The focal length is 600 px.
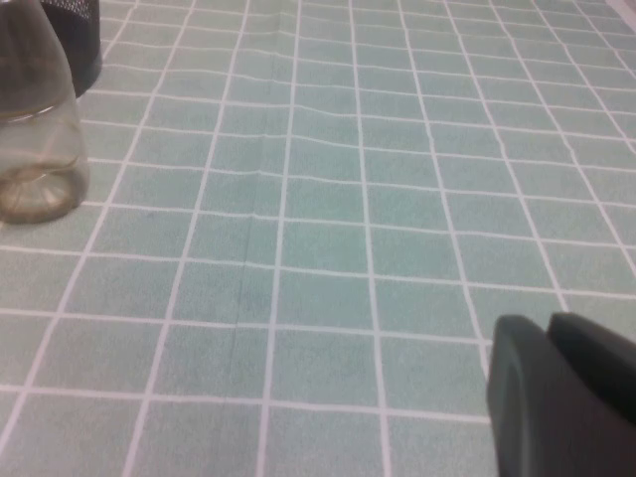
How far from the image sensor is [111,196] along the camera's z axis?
345 mm

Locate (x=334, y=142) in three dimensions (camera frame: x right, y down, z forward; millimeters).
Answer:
(13, -73, 407)

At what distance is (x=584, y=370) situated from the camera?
9.3 centimetres

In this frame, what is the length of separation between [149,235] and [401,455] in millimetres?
174

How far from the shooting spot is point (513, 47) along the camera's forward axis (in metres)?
0.56

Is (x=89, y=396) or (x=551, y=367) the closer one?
(x=551, y=367)

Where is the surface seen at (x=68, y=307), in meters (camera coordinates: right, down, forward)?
(-0.115, 0.026, 0.282)

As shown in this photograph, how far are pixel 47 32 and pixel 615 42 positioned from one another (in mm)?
526

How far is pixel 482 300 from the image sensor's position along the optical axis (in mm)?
310

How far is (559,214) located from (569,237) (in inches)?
0.84

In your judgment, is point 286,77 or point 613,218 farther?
point 286,77

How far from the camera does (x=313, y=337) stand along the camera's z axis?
0.28 meters

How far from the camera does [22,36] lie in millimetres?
264

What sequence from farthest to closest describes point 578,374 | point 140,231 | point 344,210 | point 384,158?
point 384,158
point 344,210
point 140,231
point 578,374

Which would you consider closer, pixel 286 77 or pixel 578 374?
pixel 578 374

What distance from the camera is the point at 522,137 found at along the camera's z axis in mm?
435

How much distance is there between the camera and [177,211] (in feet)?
1.12

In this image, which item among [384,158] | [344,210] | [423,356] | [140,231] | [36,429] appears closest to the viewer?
[36,429]

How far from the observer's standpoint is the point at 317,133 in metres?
0.41

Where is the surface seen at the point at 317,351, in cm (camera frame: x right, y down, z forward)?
(0.1, 4.6, 27.6)

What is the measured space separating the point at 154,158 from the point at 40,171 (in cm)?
8.3

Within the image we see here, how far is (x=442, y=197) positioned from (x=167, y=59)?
24.8 centimetres

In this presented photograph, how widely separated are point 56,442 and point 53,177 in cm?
14.0
